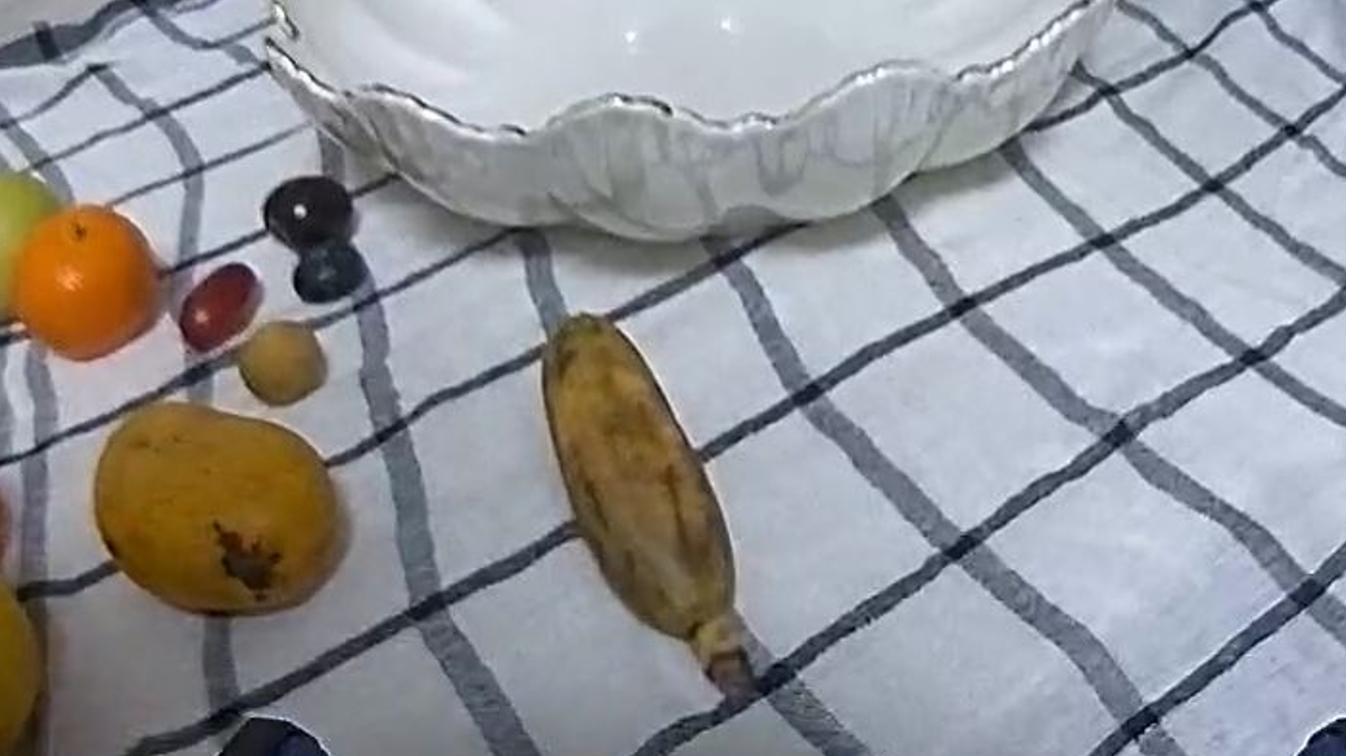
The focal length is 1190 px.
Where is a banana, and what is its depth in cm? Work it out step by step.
Pixel: (636, 480)
Opposite edges: (583, 535), (708, 483)
Span in the image = √((708 − 583)² + (535 − 483)²) = 135 px
Physical span ≈ 2.9 cm
Distance from the camera = focal length × physical span ÷ span in the image = 1190 × 2.9 ÷ 135 = 25.6 cm
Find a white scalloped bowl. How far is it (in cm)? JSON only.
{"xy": [744, 12], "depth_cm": 44.5}
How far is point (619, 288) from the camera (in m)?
0.331
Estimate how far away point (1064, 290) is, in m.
0.325
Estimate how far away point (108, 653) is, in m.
0.240
